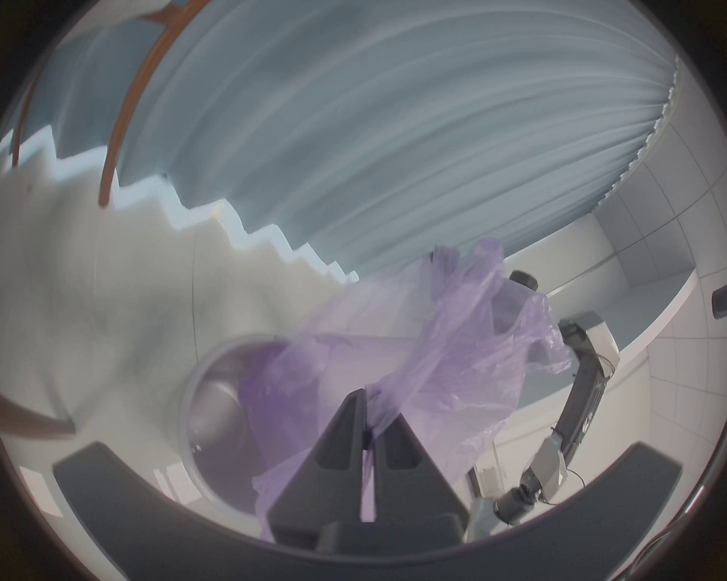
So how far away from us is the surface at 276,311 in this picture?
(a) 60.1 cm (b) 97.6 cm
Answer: a
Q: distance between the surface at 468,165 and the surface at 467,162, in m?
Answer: 0.019 m.
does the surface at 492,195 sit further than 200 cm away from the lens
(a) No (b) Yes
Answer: a
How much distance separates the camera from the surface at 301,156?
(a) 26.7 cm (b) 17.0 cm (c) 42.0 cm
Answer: c
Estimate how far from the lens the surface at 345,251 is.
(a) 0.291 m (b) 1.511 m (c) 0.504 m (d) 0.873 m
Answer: d
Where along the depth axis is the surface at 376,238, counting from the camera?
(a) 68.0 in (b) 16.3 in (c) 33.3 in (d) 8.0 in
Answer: c
